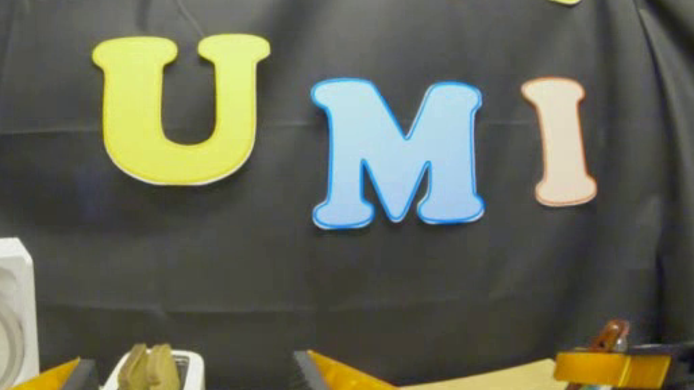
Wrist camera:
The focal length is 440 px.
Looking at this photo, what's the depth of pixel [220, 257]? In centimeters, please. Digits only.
79.9
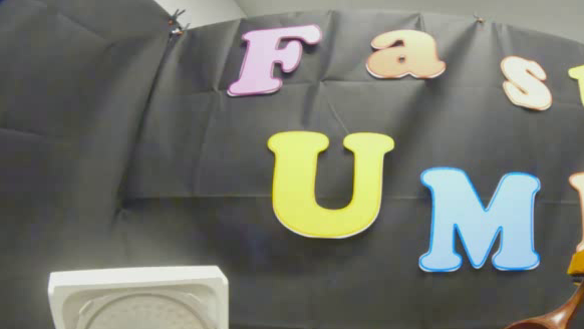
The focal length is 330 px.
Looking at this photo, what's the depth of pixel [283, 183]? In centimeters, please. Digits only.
90.1
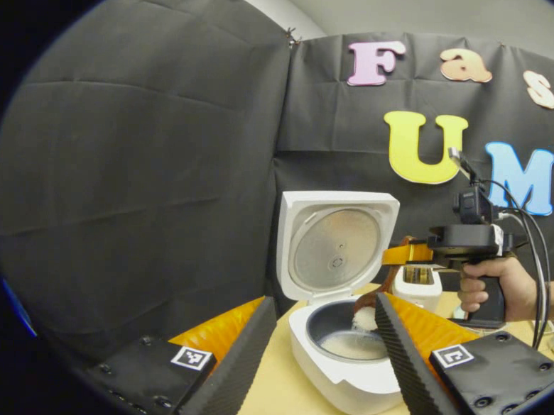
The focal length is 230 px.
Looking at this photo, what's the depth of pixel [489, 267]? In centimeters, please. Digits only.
15.1
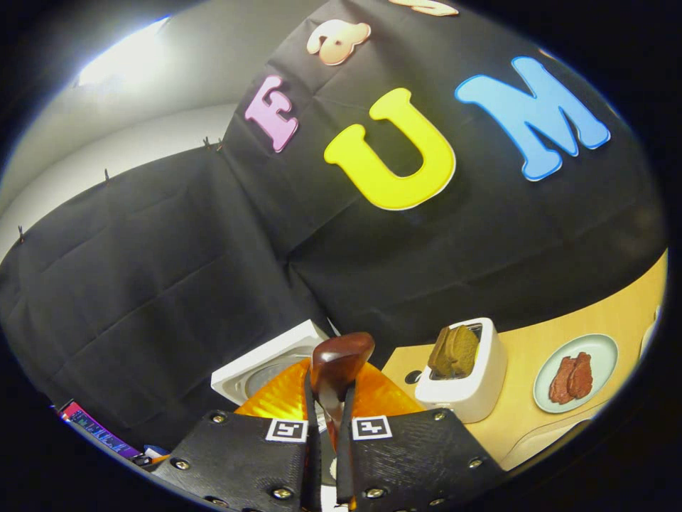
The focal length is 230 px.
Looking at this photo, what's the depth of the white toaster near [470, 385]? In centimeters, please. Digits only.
24.9
